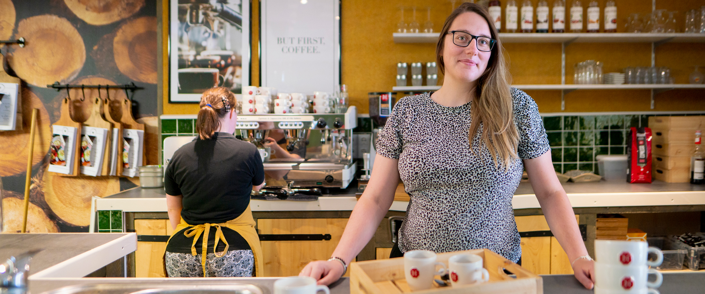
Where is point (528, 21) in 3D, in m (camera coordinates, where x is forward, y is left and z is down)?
(3.11, -1.21, -0.86)

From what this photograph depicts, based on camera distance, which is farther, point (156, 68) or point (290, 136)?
point (156, 68)

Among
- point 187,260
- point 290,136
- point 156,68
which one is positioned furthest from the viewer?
point 156,68

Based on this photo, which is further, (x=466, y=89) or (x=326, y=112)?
(x=326, y=112)

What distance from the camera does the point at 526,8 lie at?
3.11 meters

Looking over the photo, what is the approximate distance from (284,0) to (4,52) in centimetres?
236

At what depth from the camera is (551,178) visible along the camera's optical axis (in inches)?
50.4

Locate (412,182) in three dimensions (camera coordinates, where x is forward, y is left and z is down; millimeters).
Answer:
(1324, -177, 103)

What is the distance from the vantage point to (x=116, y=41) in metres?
3.62

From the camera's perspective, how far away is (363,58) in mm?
3355

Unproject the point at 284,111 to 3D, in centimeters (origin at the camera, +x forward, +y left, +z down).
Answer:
(289, 44, -23)

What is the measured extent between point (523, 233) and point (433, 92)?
1.43 metres

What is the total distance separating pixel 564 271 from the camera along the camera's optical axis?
8.44 ft

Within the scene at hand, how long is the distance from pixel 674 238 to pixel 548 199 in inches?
82.9

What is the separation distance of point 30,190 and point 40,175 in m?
0.15

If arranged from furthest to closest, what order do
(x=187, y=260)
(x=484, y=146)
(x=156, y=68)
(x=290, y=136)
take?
(x=156, y=68) > (x=290, y=136) > (x=187, y=260) > (x=484, y=146)

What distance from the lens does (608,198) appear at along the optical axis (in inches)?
100

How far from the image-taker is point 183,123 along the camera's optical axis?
3369mm

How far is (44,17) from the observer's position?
11.9 ft

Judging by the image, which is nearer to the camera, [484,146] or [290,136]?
[484,146]

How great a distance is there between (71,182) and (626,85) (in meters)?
4.27

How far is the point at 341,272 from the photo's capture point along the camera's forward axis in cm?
112

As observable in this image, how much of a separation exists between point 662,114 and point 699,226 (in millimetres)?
865
